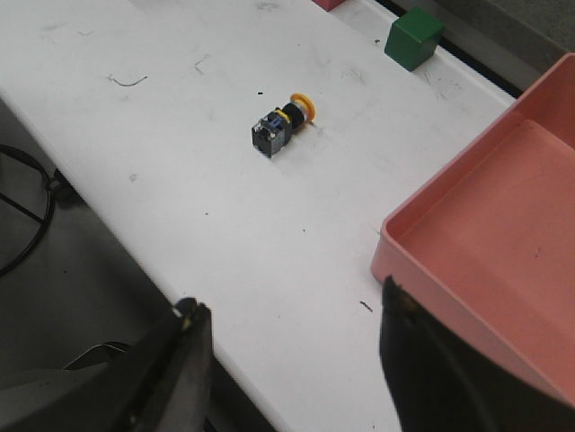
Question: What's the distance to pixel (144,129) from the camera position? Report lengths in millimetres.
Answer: 527 mm

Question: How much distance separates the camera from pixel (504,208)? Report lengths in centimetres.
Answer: 49.3 cm

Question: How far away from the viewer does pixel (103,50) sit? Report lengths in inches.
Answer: 22.8 in

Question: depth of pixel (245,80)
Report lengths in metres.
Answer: 0.568 m

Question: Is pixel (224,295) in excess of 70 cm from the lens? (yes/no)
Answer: no

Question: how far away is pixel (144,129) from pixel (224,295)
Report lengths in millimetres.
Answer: 225 mm

